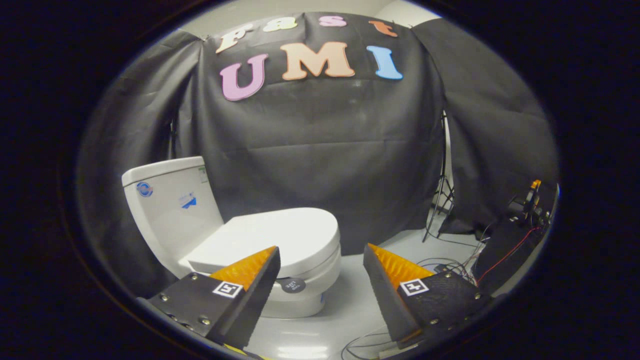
Operator: Out of the bowl located at 310,295 and pixel 331,160, which one is the farther away?
Robot: pixel 331,160
Operator: Estimate the camera's range to pixel 392,74. Give it in centimetres. No need to be exact. Digits only.
Robot: 61
Operator: Not the pixel distance, the real one: how far is the bowl located at 310,295 from pixel 239,282 in centimetres? No need to be exact. Digits only.
Robot: 23
